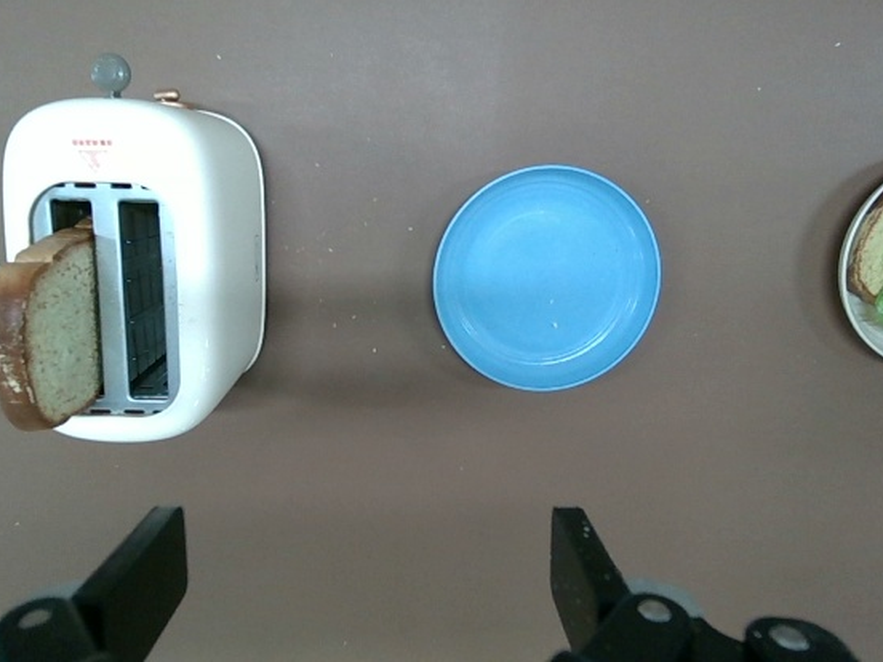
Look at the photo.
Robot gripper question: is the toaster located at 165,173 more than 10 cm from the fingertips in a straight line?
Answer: yes
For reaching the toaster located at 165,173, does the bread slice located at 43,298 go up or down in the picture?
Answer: up
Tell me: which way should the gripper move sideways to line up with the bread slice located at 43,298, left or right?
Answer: left
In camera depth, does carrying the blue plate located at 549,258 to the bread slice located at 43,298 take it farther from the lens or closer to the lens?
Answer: closer
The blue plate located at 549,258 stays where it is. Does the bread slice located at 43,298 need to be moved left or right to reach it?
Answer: right
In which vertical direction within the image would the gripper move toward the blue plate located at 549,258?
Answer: up
